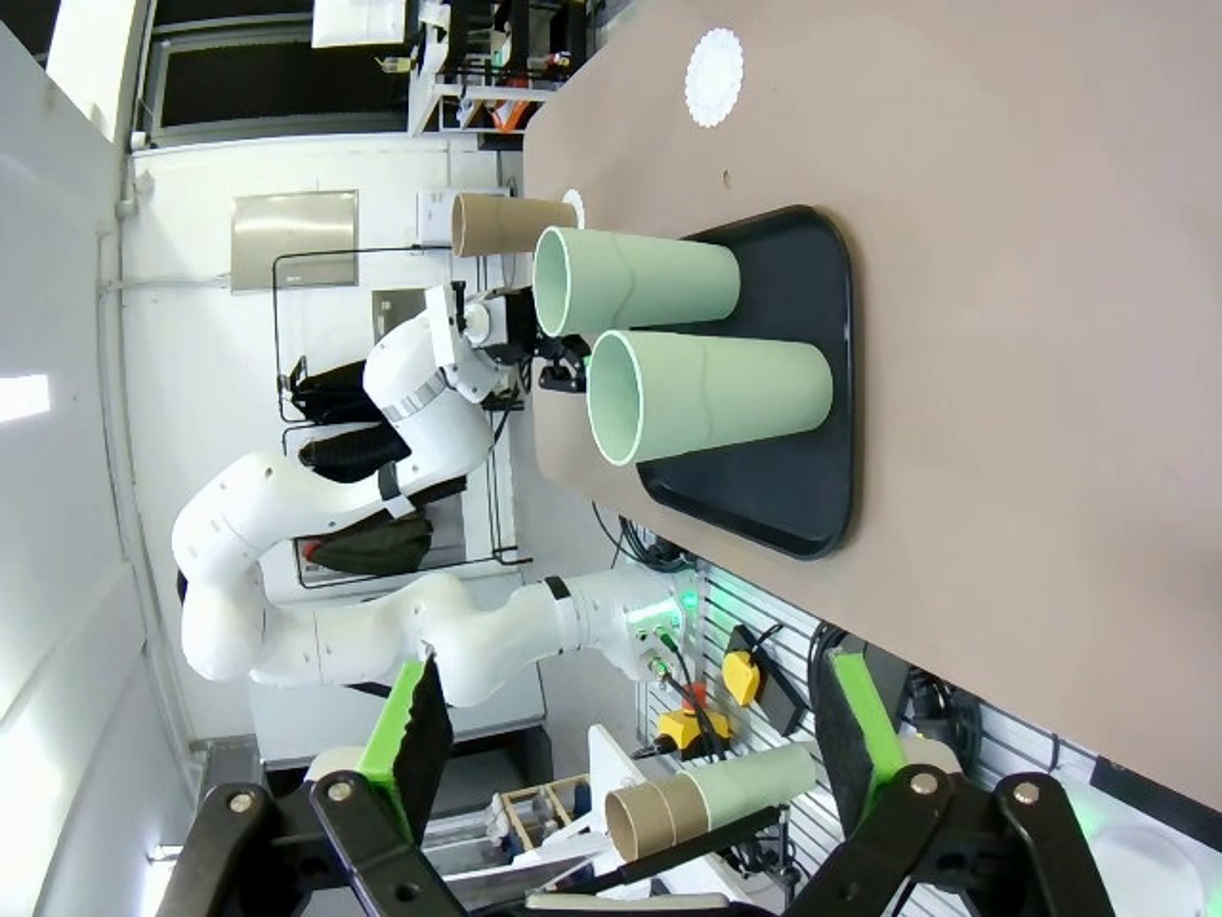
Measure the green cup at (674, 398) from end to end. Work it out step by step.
Actual size ≈ 17.1 cm
Endpoints: (589, 398), (831, 398)
Size in the image = 831 − 589 = 242 px
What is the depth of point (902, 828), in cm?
9.8
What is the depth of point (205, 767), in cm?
381.2
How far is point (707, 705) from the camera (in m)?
0.962
